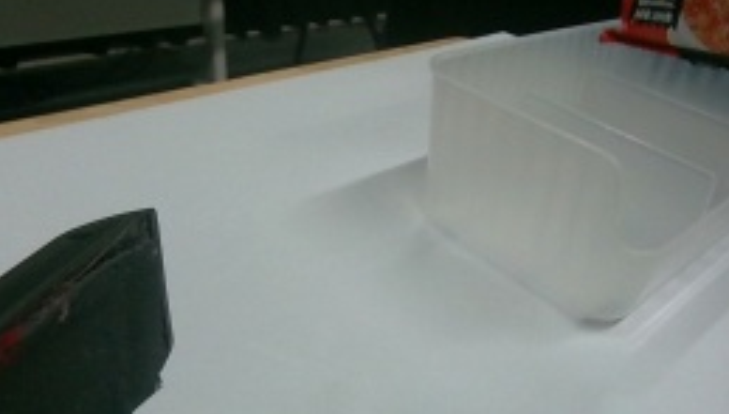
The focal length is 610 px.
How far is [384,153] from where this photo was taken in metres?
0.421

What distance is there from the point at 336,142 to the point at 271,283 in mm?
156

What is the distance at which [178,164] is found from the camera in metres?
0.388

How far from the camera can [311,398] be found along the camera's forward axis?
0.242 meters

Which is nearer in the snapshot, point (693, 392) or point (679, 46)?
point (693, 392)

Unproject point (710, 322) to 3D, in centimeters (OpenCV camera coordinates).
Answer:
(17.5, 5.9, 29.5)

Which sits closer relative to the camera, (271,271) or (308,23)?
(271,271)

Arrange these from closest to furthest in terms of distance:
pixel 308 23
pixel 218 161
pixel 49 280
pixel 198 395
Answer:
1. pixel 49 280
2. pixel 198 395
3. pixel 218 161
4. pixel 308 23

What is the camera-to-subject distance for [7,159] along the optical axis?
37.8cm

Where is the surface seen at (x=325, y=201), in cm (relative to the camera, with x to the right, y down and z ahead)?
(-2.3, -0.3, 36.5)

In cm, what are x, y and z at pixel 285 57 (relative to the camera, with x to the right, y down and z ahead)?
(-30.1, -57.6, 239.1)

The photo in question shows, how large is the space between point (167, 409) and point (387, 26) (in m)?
1.545

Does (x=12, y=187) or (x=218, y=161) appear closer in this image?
(x=12, y=187)

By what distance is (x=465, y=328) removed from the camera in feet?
0.921

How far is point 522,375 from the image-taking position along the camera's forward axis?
25.8cm

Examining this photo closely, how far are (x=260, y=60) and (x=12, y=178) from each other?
6.761ft

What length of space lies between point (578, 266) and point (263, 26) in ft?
7.930

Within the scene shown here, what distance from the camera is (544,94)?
1.293ft

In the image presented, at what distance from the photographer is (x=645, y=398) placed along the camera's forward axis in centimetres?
25.1

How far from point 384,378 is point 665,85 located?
0.997 ft

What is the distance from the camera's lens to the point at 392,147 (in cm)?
43.0

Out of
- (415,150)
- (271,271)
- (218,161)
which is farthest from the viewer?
(415,150)

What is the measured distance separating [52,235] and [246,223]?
0.096 meters
